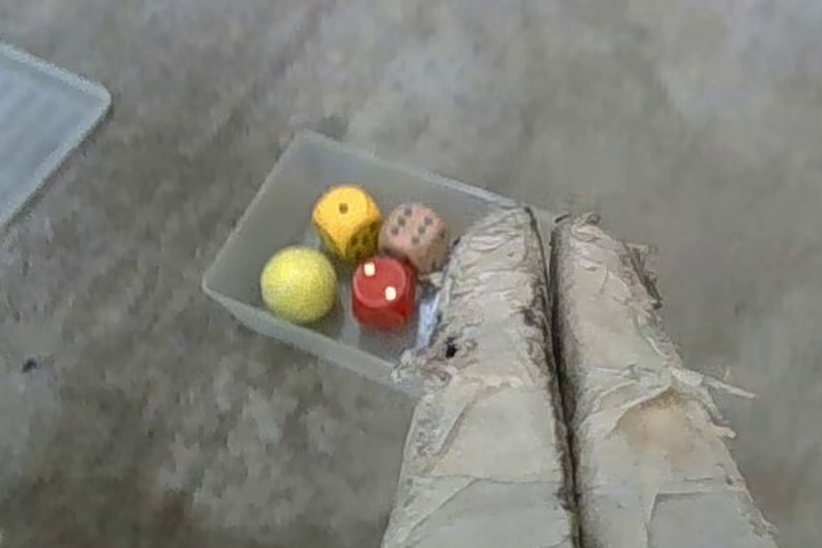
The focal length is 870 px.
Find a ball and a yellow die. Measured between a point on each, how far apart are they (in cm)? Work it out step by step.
Ball: at (299, 281), depth ≈ 73.4 cm
Yellow die: at (347, 213), depth ≈ 76.8 cm
Gap in the image plane ≈ 7.0 cm
Depth gap = 76.8 - 73.4 = 3.4 cm
Total distance = √(gap in the image plane² + depth gap²) = √(7.0² + 3.4²) = 7.8 cm
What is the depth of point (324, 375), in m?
0.759
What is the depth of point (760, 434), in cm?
71.0
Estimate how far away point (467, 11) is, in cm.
94.5
